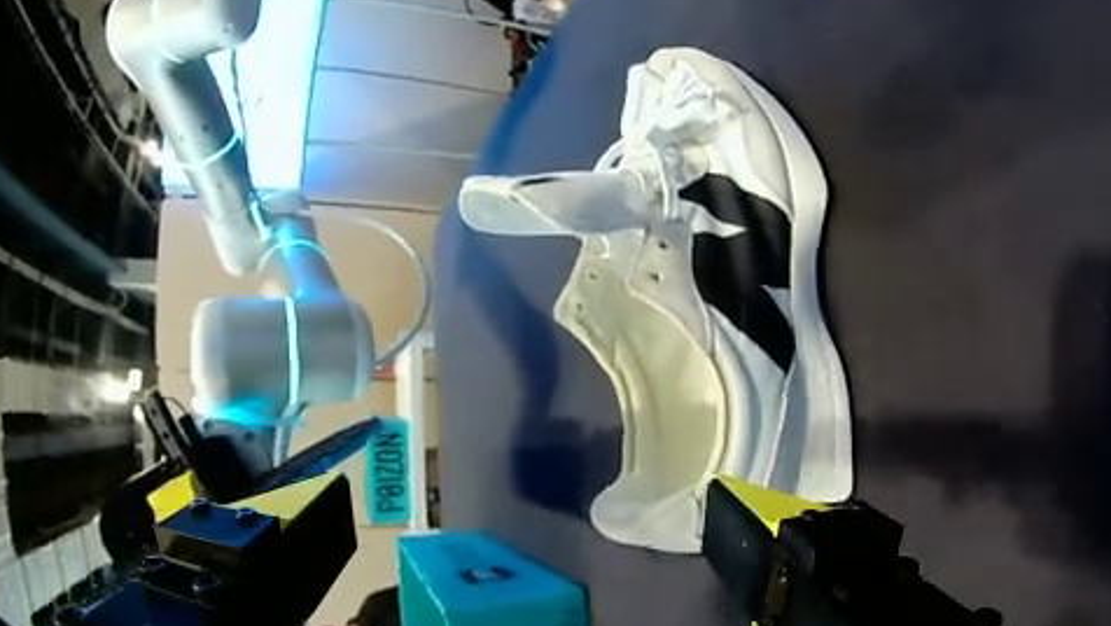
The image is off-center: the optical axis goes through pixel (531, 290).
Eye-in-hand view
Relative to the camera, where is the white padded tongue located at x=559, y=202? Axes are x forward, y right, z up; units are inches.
(7.3, 0.4, 1.4)
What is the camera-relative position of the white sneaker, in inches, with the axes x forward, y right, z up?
(8.5, 3.1, 1.5)
